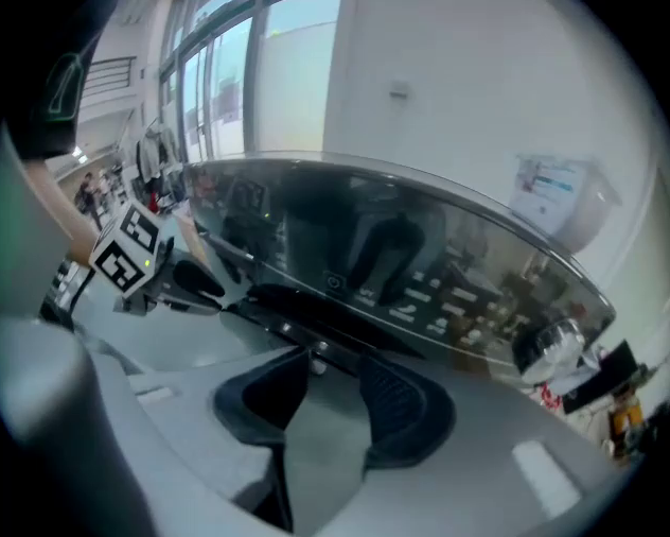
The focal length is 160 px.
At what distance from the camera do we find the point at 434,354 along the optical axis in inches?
4.40

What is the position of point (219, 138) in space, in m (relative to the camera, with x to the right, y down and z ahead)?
(-1.294, -1.471, 1.278)

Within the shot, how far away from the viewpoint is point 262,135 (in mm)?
1142

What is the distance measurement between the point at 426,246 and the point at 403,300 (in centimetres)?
4.2

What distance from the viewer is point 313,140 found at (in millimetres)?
1047

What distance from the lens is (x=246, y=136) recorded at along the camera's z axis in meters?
1.16

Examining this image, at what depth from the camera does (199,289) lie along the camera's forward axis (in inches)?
8.85

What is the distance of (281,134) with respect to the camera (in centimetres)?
109.2

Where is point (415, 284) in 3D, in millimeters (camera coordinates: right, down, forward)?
(56, 11, 104)

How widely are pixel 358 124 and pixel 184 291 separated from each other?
78.3 cm

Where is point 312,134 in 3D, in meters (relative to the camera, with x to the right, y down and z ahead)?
(-0.174, -1.033, 1.019)

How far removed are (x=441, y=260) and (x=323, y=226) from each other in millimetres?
84

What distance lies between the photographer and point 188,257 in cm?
20.2

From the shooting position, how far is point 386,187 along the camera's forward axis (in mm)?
78

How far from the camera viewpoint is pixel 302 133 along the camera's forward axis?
1038mm

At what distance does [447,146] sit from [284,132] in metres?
1.25

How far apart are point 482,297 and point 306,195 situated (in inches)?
5.55

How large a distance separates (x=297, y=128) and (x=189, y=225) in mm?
1071
